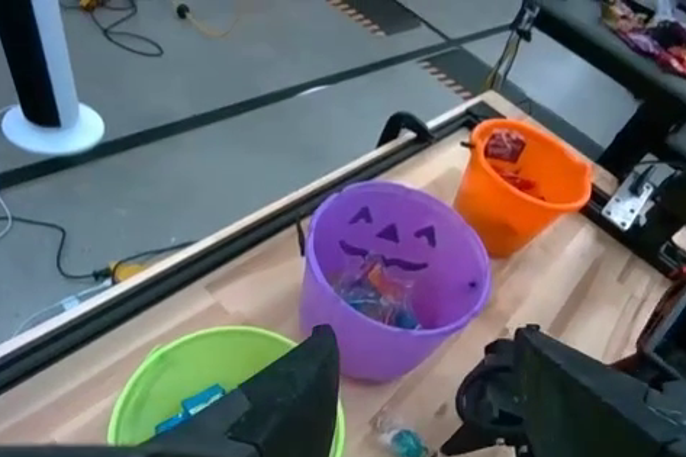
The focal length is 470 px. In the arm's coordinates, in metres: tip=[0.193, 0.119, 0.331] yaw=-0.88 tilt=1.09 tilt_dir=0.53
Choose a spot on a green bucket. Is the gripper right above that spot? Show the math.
Green bucket: pixel (218, 356)
Spot straight below the gripper: below the picture
Offset right in the picture ≈ -0.067 m
Offset up in the picture ≈ 0.127 m
Picture right, in the arm's axes = (cos(yaw), sin(yaw)) = (cos(-0.88), sin(-0.88)) = (0.637, -0.771)
Picture up, in the arm's axes = (-sin(yaw), cos(yaw)) = (0.771, 0.637)
Move = offset right * picture right + offset up * picture up = -0.067 * (0.637, -0.771) + 0.127 * (0.771, 0.637) = (0.055, 0.133) m
New position = tip + move = (0.193, 0.119) + (0.055, 0.133) = (0.248, 0.252) m
Length of the move = sqrt(0.055^2 + 0.133^2) = 0.144 m
Lined up (within 0.02 m)? 0.144 >= 0.02, so no
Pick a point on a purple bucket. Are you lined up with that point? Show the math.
Purple bucket: pixel (383, 218)
Spot straight below the gripper: below the picture
Offset right in the picture ≈ 0.061 m
Offset up in the picture ≈ 0.313 m
Picture right, in the arm's axes = (cos(yaw), sin(yaw)) = (cos(-0.88), sin(-0.88)) = (0.637, -0.771)
Picture up, in the arm's axes = (-sin(yaw), cos(yaw)) = (0.771, 0.637)
Move = offset right * picture right + offset up * picture up = 0.061 * (0.637, -0.771) + 0.313 * (0.771, 0.637) = (0.280, 0.152) m
New position = tip + move = (0.193, 0.119) + (0.280, 0.152) = (0.473, 0.271) m
Length of the move = sqrt(0.280^2 + 0.152^2) = 0.319 m
Lined up (within 0.02 m)? 0.319 >= 0.02, so no
